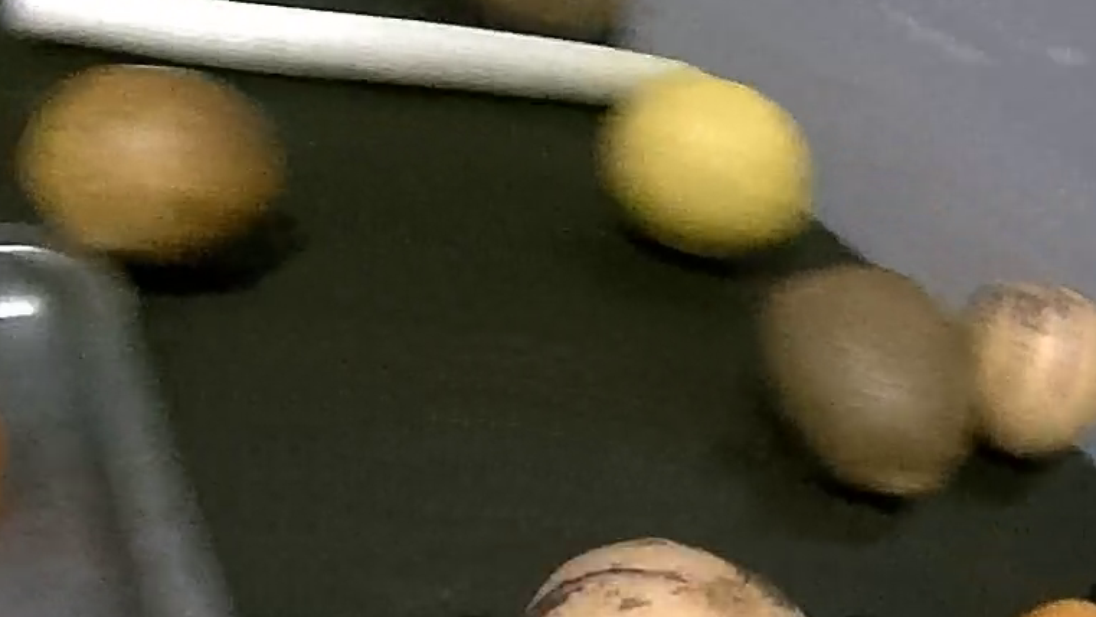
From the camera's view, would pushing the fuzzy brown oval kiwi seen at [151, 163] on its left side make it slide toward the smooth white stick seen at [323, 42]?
yes
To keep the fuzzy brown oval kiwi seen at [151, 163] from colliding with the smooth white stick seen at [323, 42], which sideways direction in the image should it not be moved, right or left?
right
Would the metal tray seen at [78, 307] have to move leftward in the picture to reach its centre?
no
